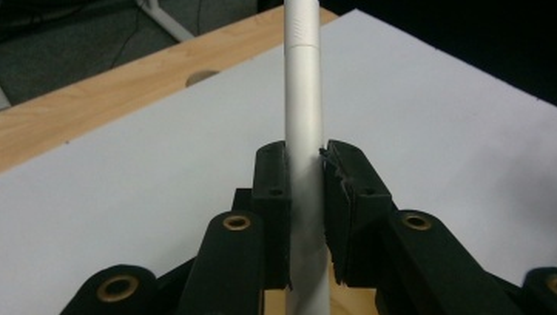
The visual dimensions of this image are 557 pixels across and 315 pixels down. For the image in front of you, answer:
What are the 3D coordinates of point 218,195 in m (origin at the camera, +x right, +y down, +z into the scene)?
(-0.045, 0.028, 0.248)

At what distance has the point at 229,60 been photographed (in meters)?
0.396

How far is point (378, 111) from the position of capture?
0.332m

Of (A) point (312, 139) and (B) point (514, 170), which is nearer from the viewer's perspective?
(A) point (312, 139)

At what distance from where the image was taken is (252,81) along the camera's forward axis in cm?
34.3

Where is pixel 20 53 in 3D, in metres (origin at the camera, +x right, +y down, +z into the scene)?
(-1.050, -0.425, 1.335)

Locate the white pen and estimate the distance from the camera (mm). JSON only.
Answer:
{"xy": [303, 113], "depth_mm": 106}

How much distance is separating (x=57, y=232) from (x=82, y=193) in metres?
0.031

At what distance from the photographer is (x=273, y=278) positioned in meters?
0.081

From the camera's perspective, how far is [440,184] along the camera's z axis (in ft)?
0.917

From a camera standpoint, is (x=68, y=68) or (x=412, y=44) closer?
(x=412, y=44)

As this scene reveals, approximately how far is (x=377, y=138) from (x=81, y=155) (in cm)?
25.0

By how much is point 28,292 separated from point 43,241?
3.2cm

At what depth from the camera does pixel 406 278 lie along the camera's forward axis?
0.062 metres

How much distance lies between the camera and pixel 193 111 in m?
0.303

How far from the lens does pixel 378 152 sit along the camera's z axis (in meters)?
0.296

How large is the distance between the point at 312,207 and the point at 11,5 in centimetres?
204.0
